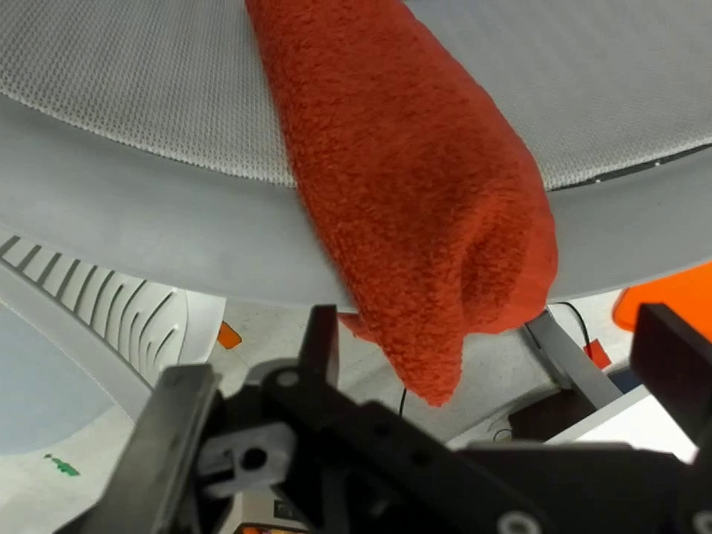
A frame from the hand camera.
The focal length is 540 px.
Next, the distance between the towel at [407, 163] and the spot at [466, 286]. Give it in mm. approx. 53 millimetres
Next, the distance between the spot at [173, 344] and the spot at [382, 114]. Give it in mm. approx. 512 millimetres
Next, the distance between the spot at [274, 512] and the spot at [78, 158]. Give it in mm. approx. 1170 millimetres
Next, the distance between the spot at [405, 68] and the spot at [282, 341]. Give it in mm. approx. 1125 millimetres
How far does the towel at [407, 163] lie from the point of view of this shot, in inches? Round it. approx. 8 inches
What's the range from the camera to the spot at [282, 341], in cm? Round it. approx. 131 centimetres
